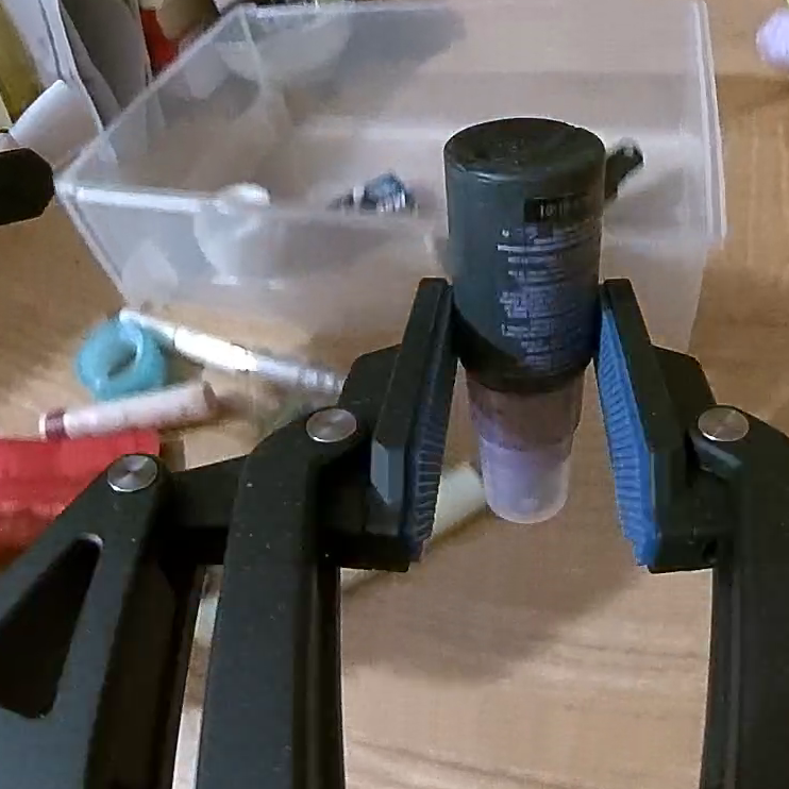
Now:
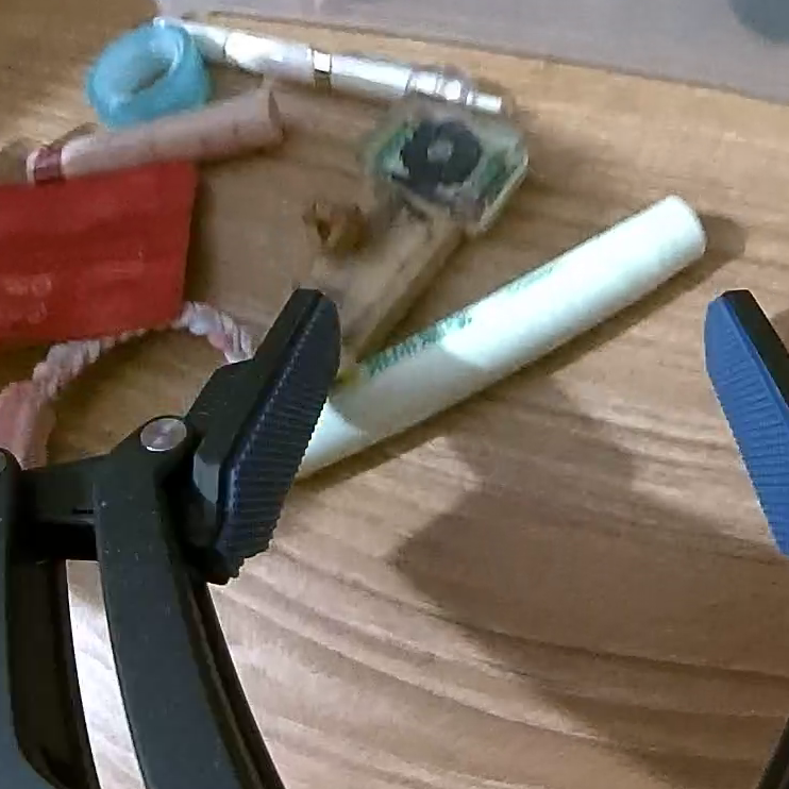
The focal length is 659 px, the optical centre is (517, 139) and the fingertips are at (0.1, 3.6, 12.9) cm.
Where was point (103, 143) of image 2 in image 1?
[93, 411]
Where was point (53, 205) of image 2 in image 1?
[62, 456]
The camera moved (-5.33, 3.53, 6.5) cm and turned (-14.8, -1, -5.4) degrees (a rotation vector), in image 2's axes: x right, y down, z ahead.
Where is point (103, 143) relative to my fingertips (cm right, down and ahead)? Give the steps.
In image 1: (93, 411)
Lens distortion: too large to triangulate
Depth by eye ≈ 16.2 cm
Right of the camera ≈ -11.9 cm
Down from the camera ≈ 0.1 cm
From the fingertips = (right, down, depth) - fingertips = (-11.9, 0.1, 16.2) - (0.1, 3.6, 12.9) = (-12.0, -3.5, 3.3) cm
Between the fingers? no
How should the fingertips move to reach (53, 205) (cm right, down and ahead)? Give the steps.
In image 1: (62, 456)
Lens distortion: too large to triangulate
Depth by eye ≈ 14.7 cm
Right of the camera ≈ -12.7 cm
Down from the camera ≈ 1.8 cm
From the fingertips = (right, down, depth) - fingertips = (-12.7, 1.8, 14.7) - (0.1, 3.6, 12.9) = (-12.8, -1.8, 1.8) cm
Between the fingers? no
